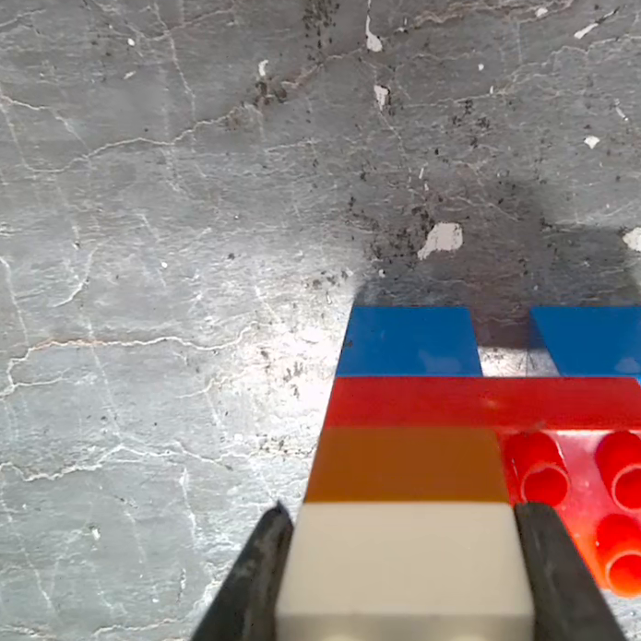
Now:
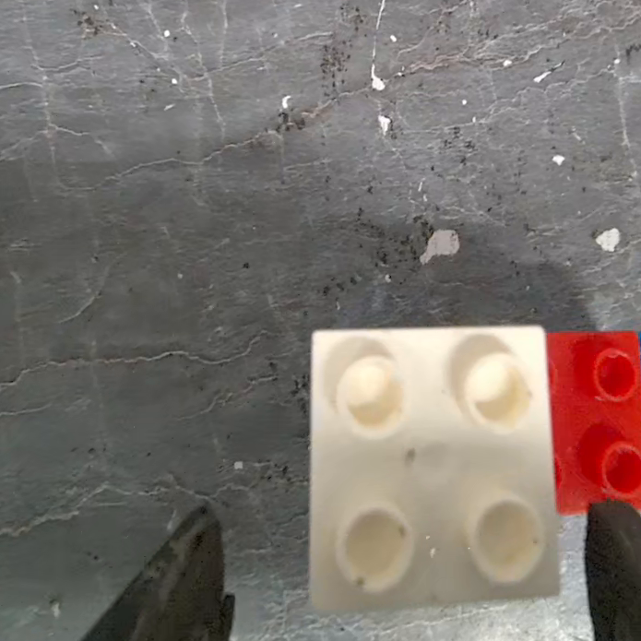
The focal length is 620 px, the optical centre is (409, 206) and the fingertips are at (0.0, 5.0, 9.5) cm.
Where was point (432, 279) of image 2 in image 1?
[430, 276]
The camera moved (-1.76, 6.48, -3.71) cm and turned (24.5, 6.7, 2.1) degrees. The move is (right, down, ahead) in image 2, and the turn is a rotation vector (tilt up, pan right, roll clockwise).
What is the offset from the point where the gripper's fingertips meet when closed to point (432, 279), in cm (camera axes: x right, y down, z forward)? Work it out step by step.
Match in image 1: (430, 276)
Lens distortion: small
With the camera's turn undone = (430, 276) rotated by (-24.5, -6.7, -2.1) degrees = (362, 579)
Shift in y = 579 − 279 = 300 px
Pixels from centre = 579 − 206 = 373 px
Depth = (focal length × move down − pixels from centre × move ahead) ÷ shift = (620 × 6.48 − 373 × (-3.71)) ÷ 300 = (4017.6 − (-1383.83)) ÷ 300 = 5401.43 ÷ 300 = 18.0 cm
Right of the camera = (x − centre x) × depth ÷ focal length = (432 − 409) × 18.0 ÷ 620 = 0.7 cm
Down from the camera = (y − centre y) × depth ÷ focal length = (279 − 206) × 18.0 ÷ 620 = 2.1 cm
From the fingertips = (right, down, depth) − fingertips = (0.7, 2.1, 18.0) − (0.0, 5.0, 9.5) = (0.7, -2.9, 8.5) cm
Between the fingers? no
